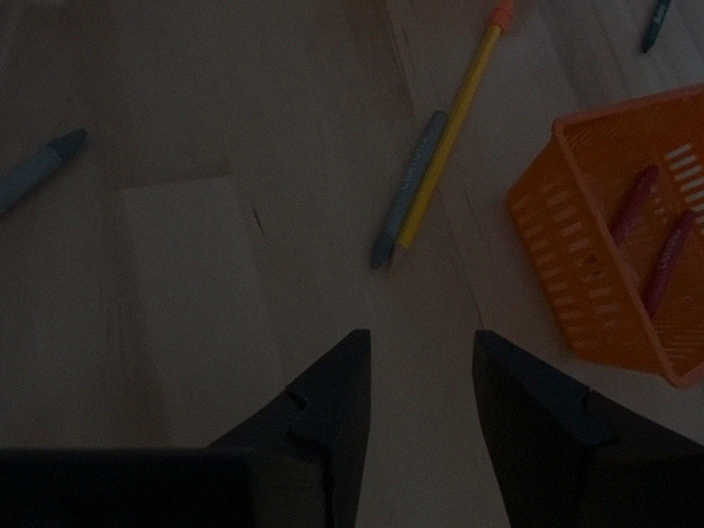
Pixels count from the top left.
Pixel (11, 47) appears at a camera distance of seven inches.
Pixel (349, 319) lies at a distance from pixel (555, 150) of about four inches.
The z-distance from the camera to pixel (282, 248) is eight inches.
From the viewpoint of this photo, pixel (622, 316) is seven inches away.
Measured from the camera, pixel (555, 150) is seven inches away.
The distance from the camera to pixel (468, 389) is eight inches.
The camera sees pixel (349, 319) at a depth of eight inches.
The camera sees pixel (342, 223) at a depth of eight inches.
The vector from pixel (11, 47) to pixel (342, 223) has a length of five inches.
